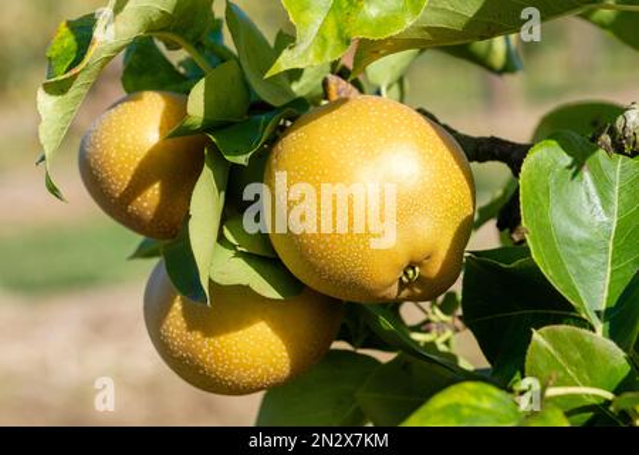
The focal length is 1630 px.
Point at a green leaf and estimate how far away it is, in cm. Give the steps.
Location: (199, 232)
Edge pixels: (183, 295), (216, 151)
Size in pixels = √((216 - 183)² + (295 - 151)²) = 148 px
Physical size ≈ 5.4 cm
Distance from the camera = focal length × physical size / size in pixels = 1630 × 5.4 / 148 = 59.5 cm
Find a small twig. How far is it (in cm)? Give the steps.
Location: (487, 147)
Edge pixels: (418, 111), (523, 162)
Size in pixels = √((523 - 418)² + (162 - 111)²) = 117 px
Physical size ≈ 4.6 cm
Distance from the camera = focal length × physical size / size in pixels = 1630 × 4.6 / 117 = 64.1 cm
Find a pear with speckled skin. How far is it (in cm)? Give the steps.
Location: (389, 171)
Edge pixels: (293, 125), (453, 282)
Size in pixels = √((453 - 293)² + (282 - 125)²) = 224 px
Physical size ≈ 7.9 cm
Distance from the camera = focal length × physical size / size in pixels = 1630 × 7.9 / 224 = 57.5 cm
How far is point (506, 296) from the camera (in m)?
0.602
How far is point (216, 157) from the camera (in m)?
0.604
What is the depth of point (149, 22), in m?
0.600
